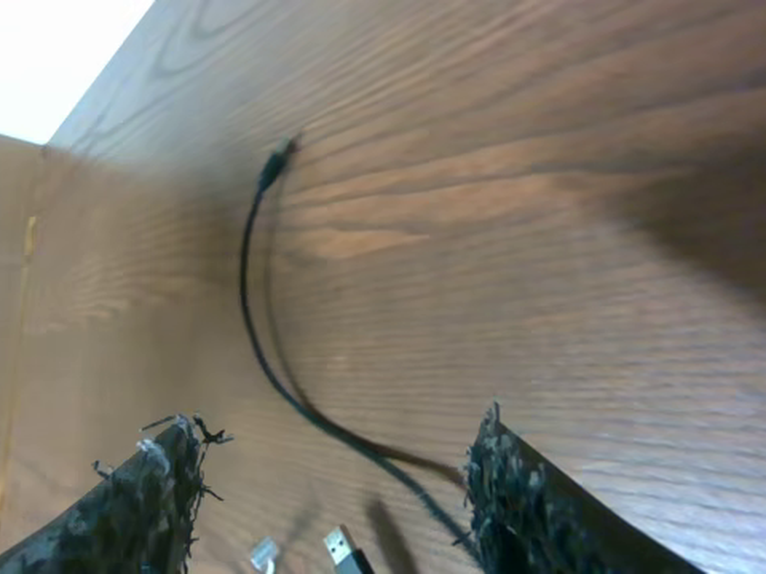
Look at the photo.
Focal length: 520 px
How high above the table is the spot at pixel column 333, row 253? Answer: 0.0cm
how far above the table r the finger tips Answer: 11.8cm
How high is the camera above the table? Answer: 18.3cm
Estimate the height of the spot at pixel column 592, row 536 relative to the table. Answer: 12.0cm
